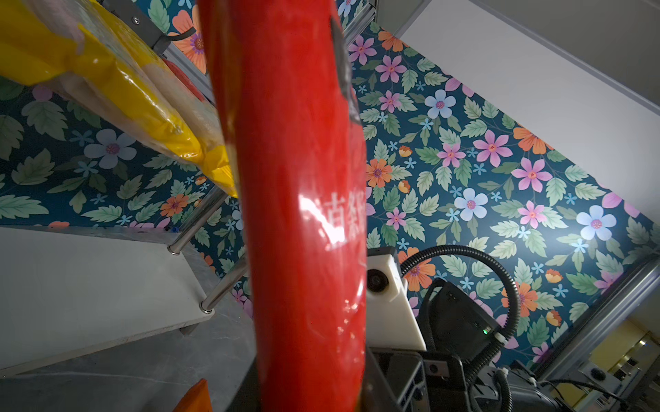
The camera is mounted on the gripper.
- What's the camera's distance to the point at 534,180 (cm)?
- About 65.7 centimetres from the camera.
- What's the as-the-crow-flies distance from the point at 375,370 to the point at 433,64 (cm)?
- Approximately 88.6 centimetres.
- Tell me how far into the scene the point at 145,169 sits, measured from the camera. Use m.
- 0.553 metres.
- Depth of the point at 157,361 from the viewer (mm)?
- 419 millimetres or so.
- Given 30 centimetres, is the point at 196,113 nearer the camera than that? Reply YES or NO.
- YES
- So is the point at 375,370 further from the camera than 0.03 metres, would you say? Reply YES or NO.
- YES
